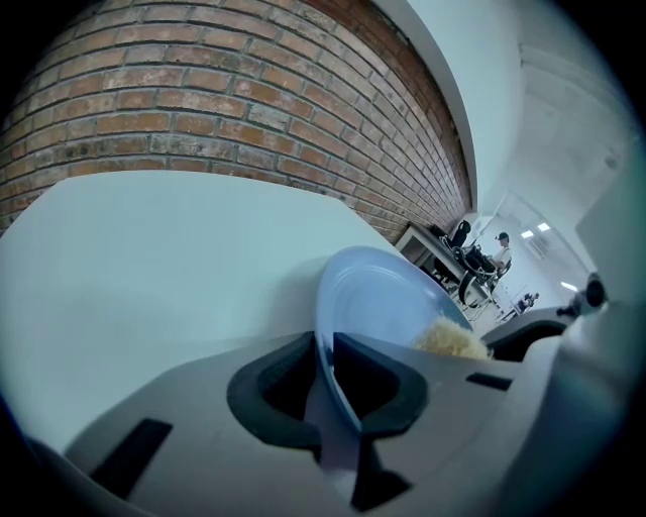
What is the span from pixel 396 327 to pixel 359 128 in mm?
627

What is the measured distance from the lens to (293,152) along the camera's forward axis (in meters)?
0.424

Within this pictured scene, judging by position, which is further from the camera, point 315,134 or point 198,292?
point 315,134

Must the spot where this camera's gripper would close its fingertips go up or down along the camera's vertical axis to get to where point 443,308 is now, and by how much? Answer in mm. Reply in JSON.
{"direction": "down", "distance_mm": 24}

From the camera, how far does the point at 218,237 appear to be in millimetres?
156

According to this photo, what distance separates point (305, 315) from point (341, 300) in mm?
37

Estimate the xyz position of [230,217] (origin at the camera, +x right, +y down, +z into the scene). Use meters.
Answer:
(-0.128, -0.059, 0.193)

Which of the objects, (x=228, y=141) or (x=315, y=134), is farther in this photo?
(x=315, y=134)

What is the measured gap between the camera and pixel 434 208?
117.7 centimetres

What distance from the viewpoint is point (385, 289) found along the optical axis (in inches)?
7.29

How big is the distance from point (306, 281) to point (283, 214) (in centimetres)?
15.1

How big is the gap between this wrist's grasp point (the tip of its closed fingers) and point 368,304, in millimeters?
63

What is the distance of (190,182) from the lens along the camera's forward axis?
0.218 m

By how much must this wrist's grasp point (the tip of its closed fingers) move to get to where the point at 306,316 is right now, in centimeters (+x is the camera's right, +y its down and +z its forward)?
(-2.2, 0.0, 2.6)

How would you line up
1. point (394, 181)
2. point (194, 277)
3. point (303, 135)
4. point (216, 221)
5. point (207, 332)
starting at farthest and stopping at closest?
point (394, 181) → point (303, 135) → point (216, 221) → point (194, 277) → point (207, 332)

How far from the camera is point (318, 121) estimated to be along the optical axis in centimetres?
38.1

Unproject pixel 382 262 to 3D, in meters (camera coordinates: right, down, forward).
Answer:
(0.084, 0.004, 0.205)

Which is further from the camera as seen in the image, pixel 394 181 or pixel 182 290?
pixel 394 181

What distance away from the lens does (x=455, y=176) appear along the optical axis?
0.978 meters

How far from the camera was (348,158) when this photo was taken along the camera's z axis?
0.520 meters

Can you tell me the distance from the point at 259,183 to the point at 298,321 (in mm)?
350

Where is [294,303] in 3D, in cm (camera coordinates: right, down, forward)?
(-2.6, 4.2, 14.0)

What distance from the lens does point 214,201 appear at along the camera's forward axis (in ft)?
0.672

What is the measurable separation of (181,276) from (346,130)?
0.606 metres

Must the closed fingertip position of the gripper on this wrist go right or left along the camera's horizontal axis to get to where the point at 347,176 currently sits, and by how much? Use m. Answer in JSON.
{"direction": "right", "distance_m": 0.098}

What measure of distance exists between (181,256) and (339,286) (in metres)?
0.158

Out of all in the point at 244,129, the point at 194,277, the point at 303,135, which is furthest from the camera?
the point at 303,135
